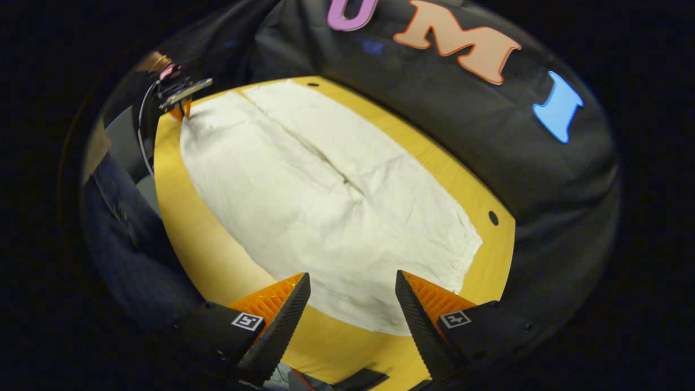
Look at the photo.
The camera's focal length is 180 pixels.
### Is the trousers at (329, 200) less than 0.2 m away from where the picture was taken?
No.

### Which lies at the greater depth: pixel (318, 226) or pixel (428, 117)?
Pixel (428, 117).

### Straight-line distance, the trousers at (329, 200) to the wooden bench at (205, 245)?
0.21 m.

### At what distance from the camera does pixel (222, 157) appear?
0.28 m.

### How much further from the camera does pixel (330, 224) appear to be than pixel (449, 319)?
0.20 m.

